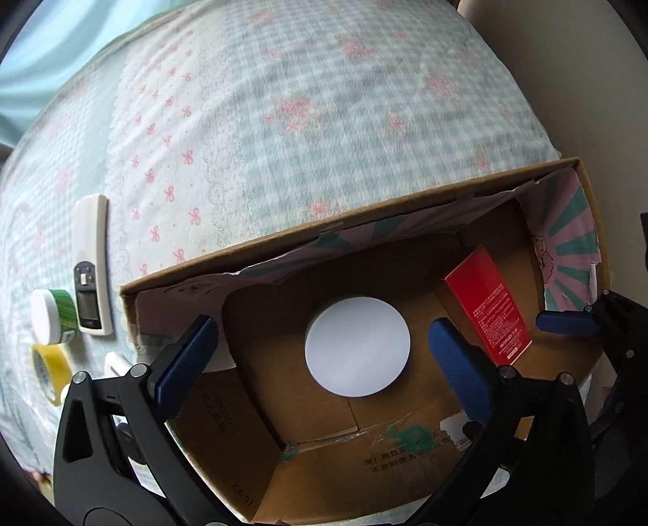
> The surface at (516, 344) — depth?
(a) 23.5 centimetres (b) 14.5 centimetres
b
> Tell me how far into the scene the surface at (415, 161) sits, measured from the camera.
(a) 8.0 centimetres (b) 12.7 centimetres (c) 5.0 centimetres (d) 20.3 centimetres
d
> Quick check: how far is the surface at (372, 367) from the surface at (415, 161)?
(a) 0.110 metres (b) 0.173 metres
b
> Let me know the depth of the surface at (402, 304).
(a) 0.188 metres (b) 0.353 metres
a
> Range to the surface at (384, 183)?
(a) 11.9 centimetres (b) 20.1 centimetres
b
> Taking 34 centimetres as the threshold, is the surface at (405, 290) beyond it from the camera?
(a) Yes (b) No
b
